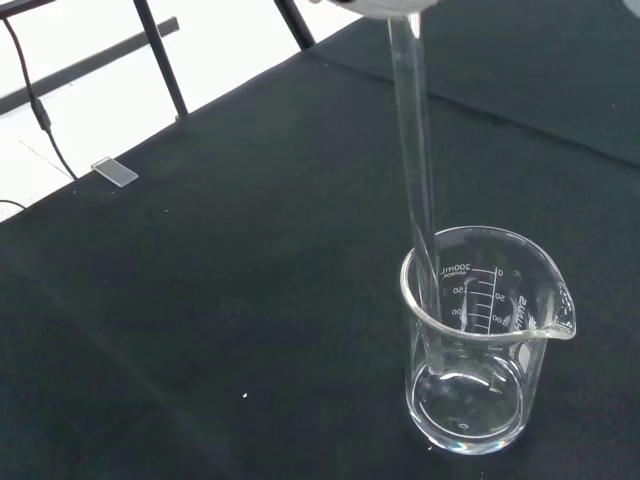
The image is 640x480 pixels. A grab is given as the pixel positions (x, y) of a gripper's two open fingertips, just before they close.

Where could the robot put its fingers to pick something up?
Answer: [[386, 323], [579, 349]]

